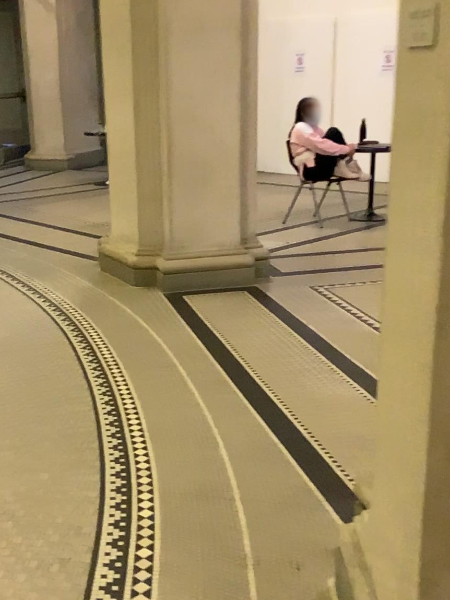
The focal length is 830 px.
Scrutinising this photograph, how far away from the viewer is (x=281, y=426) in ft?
11.9

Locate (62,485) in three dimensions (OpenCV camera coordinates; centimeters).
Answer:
(-62, 71, 311)

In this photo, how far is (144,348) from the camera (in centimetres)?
460

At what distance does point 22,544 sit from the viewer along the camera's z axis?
2.72 metres

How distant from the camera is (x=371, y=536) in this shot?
2261 millimetres

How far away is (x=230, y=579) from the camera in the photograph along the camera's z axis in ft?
8.38

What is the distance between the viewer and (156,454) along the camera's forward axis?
337 centimetres

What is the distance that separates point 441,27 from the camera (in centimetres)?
165

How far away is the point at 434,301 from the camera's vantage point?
1717mm

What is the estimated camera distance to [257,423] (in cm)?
367
